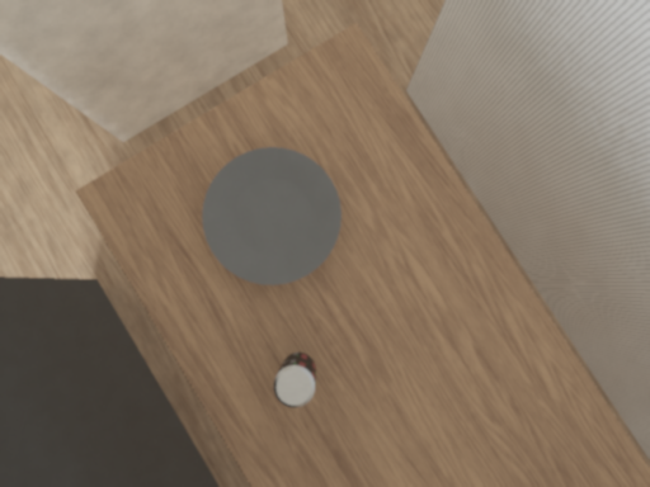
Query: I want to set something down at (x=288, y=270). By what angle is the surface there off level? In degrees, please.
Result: 22
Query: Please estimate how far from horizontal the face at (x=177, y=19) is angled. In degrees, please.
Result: 90
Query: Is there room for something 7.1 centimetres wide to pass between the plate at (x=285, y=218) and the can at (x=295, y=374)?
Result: yes
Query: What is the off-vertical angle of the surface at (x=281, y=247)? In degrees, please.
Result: 89
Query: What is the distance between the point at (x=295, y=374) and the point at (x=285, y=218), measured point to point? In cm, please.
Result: 25.5
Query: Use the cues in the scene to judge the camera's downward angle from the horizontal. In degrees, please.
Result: 85
